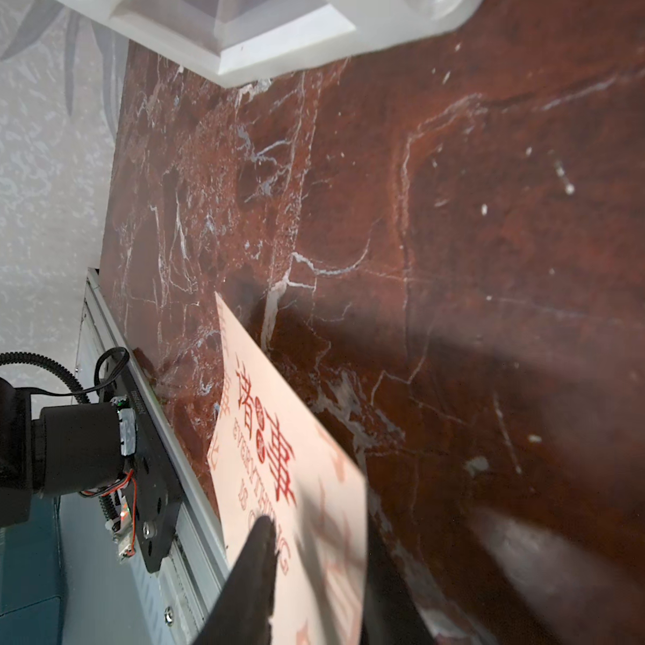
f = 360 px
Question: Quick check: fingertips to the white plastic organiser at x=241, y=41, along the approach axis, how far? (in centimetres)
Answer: About 16.1 centimeters

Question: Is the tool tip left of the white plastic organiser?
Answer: Nope

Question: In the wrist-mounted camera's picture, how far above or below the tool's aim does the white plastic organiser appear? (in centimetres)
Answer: 12.6 centimeters up

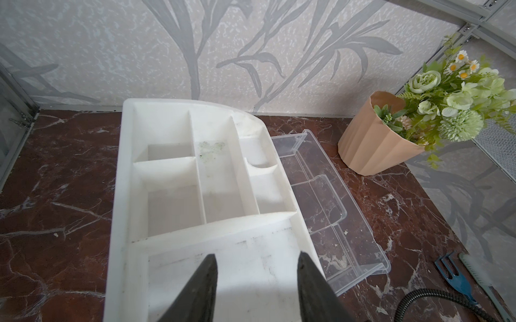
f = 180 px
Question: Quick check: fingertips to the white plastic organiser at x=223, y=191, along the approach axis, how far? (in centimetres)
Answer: About 11.9 centimeters

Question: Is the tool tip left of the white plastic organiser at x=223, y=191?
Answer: Nope

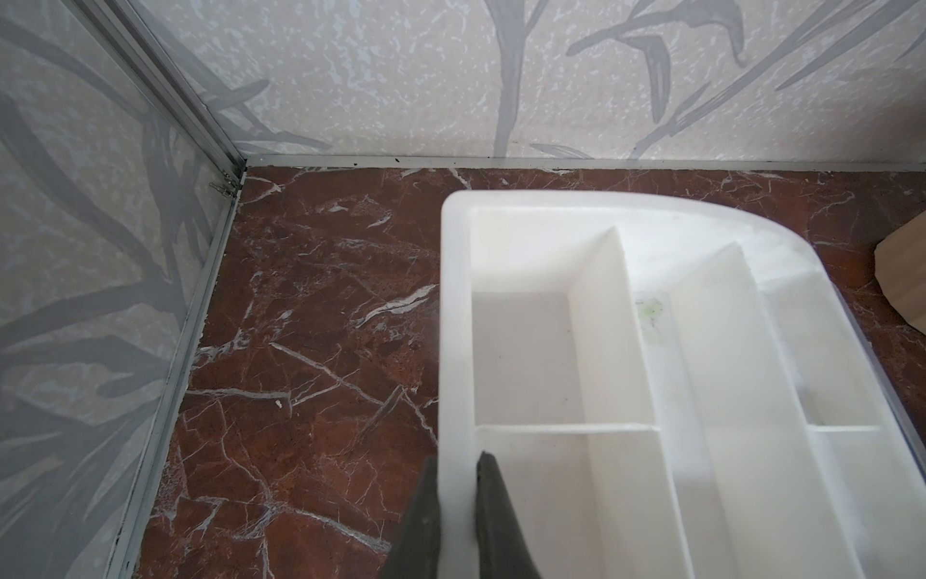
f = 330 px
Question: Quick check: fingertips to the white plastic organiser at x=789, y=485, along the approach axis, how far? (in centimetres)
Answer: About 2.5 centimeters

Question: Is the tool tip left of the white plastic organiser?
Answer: Yep

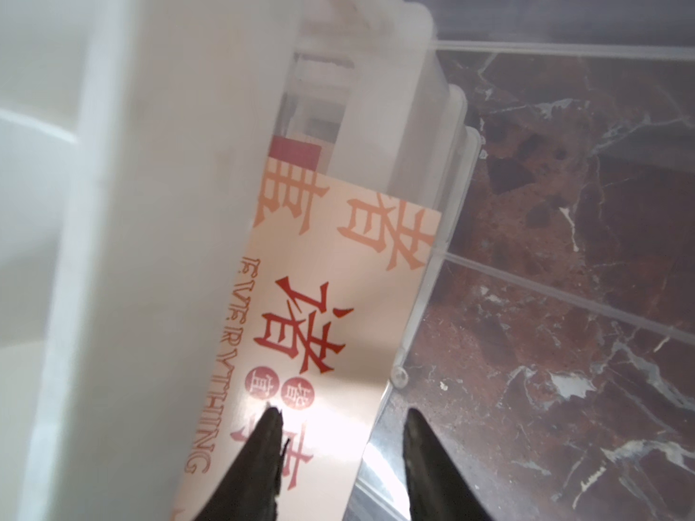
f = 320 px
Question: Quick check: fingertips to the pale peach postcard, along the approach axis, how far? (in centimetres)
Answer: About 2.9 centimeters

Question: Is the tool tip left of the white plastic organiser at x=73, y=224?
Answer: Nope

